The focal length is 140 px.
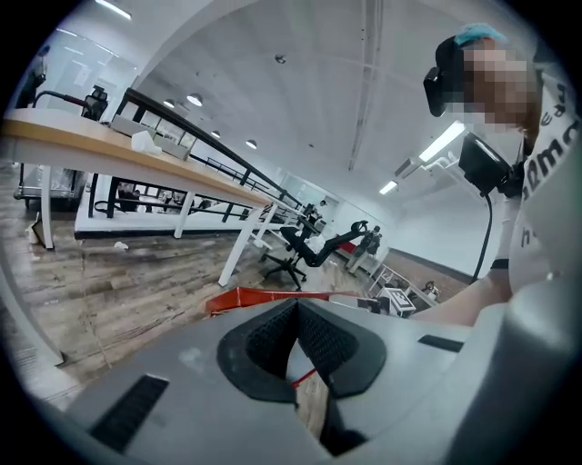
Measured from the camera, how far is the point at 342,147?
13.684 feet

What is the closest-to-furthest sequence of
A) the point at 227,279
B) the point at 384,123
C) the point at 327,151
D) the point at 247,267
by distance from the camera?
the point at 227,279 < the point at 247,267 < the point at 384,123 < the point at 327,151

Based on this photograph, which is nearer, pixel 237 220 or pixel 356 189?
pixel 237 220

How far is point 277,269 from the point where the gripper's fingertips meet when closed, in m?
1.475

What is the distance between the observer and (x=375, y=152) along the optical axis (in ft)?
11.126

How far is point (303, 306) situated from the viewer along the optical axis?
0.315 ft

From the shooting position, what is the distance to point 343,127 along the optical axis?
3.222m

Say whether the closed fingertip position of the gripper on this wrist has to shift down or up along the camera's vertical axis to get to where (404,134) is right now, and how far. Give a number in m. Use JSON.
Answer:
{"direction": "up", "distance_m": 2.190}

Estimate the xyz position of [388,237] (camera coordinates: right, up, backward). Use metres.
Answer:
(3.780, -0.239, -4.885)

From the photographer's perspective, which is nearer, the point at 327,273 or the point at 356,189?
the point at 327,273

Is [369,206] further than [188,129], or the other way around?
[369,206]

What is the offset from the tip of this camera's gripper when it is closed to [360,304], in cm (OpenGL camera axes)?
(11.8, -8.6, -11.8)

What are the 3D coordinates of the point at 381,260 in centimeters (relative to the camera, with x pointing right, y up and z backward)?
(351.9, -116.0, -496.3)

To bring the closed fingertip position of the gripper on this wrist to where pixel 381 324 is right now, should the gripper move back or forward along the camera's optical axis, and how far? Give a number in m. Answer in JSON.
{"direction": "back", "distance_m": 0.049}

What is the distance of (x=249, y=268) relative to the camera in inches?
56.48

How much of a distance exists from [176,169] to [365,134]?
4.222m

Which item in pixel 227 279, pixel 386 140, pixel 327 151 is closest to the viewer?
pixel 227 279

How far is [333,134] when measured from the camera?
377.1 centimetres

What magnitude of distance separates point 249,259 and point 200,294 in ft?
2.737

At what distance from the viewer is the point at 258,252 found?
190.5cm

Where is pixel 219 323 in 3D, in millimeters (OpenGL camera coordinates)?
(-42, -52, -64)

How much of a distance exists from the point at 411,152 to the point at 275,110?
431.6cm

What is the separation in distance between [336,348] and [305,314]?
3.4 centimetres

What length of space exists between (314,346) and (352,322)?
34 millimetres

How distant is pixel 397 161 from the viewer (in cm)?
308.1

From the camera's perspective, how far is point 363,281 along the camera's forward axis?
3.556 m

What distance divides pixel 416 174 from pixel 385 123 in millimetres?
1657
